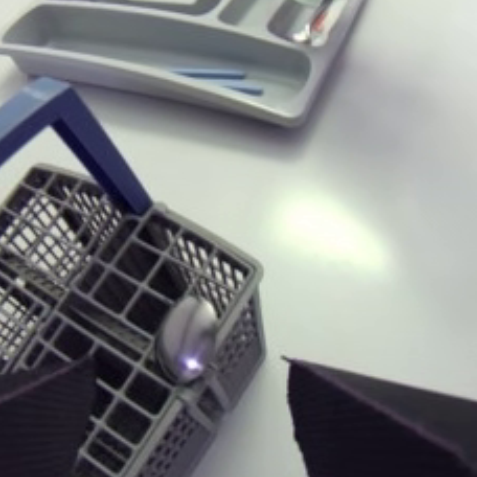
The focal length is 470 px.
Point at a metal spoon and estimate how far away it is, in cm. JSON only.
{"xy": [187, 333], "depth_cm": 17.7}
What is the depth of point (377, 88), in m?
0.401
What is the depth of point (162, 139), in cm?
41.3
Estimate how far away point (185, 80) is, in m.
0.382
